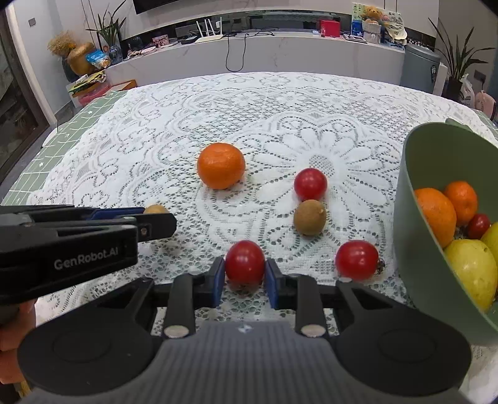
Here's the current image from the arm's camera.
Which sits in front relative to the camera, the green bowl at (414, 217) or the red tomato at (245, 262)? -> The green bowl.
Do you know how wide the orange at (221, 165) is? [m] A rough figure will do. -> Roughly 0.05 m.
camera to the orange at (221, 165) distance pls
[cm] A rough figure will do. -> Roughly 21 cm.
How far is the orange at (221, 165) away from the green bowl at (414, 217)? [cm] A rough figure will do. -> Roughly 16 cm.
